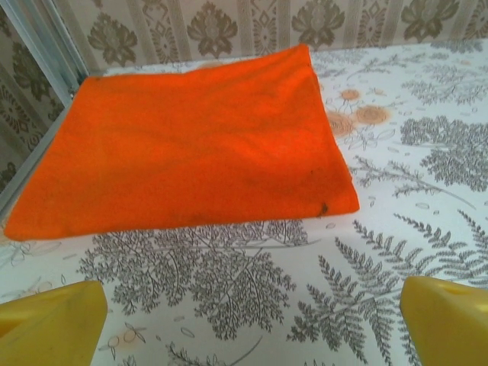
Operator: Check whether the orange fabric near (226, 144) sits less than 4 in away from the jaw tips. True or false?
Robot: False
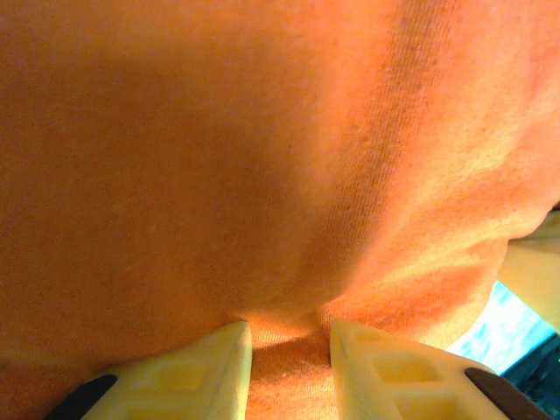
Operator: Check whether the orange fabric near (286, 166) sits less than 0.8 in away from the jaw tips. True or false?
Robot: False
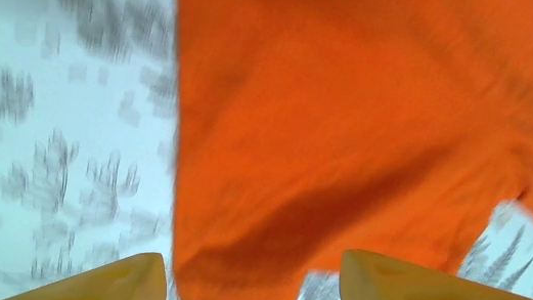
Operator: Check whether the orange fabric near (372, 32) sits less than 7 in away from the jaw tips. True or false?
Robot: True
